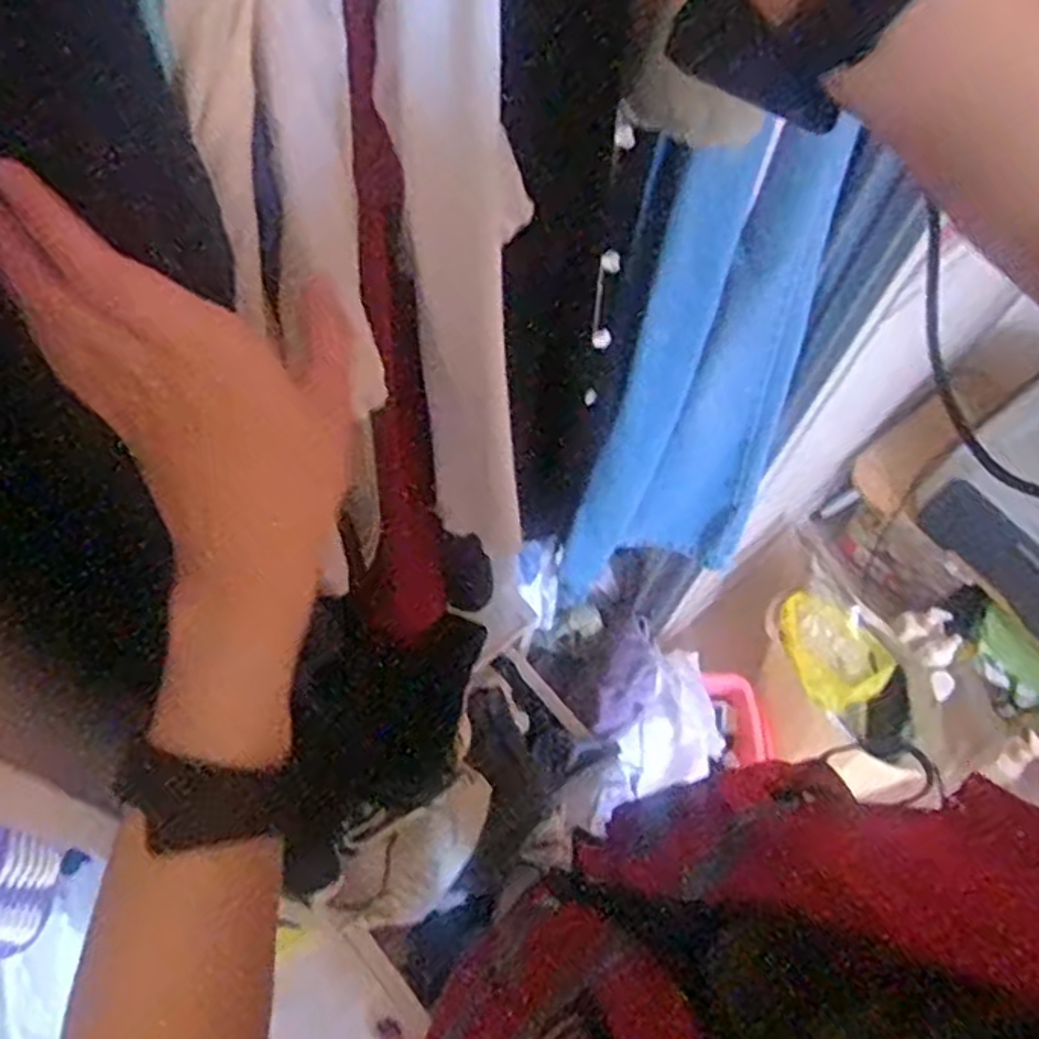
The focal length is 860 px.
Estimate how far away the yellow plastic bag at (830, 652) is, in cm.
136.2
